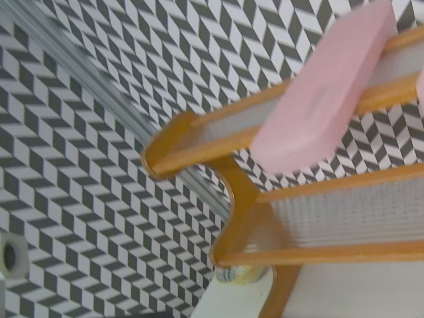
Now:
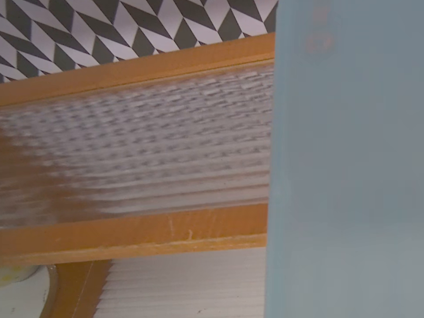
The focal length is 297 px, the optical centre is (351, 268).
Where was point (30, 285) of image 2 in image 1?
[255, 285]
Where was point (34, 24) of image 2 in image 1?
hidden
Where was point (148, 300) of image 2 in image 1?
[314, 298]
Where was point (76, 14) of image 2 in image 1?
hidden
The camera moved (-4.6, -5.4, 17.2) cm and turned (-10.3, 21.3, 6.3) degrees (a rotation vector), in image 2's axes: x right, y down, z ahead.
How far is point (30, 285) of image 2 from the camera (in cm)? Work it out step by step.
In image 1: (255, 285)
Lens distortion: small
Corrected for the turn = (255, 285) rotated by (10.3, -21.3, -6.3) degrees = (108, 249)
Parallax in x = 108 - 30 = 78 px
Pixels from centre = 108 - 351 = -243 px
Depth = (focal length * move right - pixels from centre * move ahead) / parallax = (297 * (-4.6) - (-243) * 17.2) / 78 = (-1366.2 - (-4179.6)) / 78 = 2813.4 / 78 = 36.1 cm
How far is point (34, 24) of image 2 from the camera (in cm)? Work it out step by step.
In image 1: hidden, so can't triangulate
Estimated depth ≈ 29.3 cm
